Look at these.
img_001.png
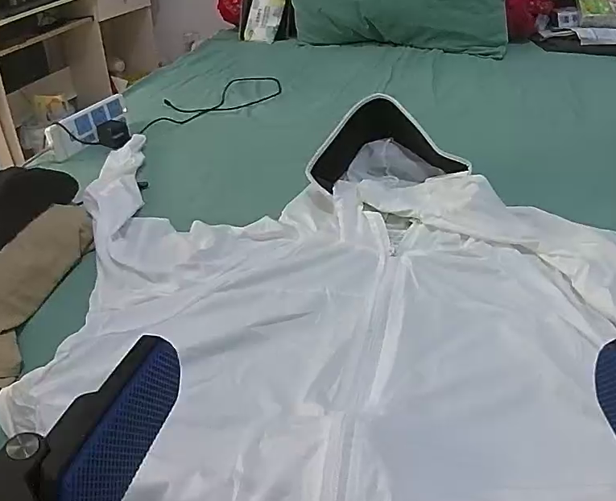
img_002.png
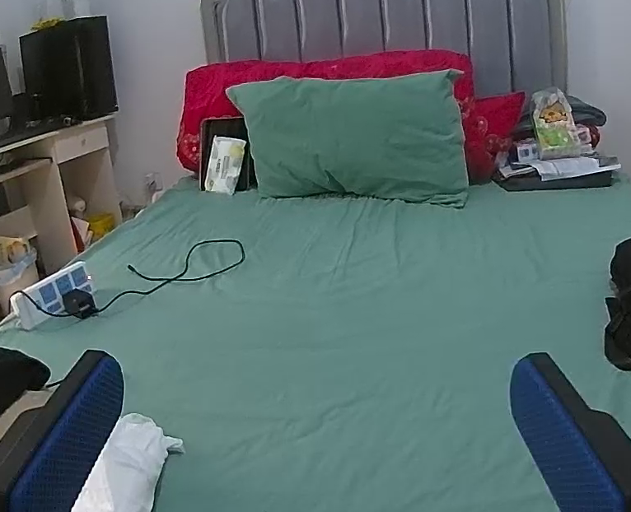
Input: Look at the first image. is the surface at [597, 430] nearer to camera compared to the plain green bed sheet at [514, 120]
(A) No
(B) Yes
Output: B
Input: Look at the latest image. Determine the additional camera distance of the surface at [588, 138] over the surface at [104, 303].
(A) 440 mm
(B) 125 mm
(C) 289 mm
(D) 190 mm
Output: A
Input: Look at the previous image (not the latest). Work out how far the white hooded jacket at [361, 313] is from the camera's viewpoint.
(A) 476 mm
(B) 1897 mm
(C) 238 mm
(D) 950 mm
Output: A
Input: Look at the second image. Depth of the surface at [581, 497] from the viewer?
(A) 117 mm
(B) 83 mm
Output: B
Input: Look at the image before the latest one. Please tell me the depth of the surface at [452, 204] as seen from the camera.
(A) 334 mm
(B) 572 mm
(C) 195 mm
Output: B
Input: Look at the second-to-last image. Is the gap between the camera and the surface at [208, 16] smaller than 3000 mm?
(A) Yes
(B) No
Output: A
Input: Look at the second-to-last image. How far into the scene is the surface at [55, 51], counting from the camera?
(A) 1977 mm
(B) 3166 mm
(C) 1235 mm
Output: A
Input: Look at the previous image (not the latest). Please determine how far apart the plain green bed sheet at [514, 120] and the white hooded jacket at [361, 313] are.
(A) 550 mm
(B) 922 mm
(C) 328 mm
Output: A
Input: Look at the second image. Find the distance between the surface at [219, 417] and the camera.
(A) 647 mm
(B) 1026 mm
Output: A
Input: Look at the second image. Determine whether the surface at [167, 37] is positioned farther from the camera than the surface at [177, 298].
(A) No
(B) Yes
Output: B
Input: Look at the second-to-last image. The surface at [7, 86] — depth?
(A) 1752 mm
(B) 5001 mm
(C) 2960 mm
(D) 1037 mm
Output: A
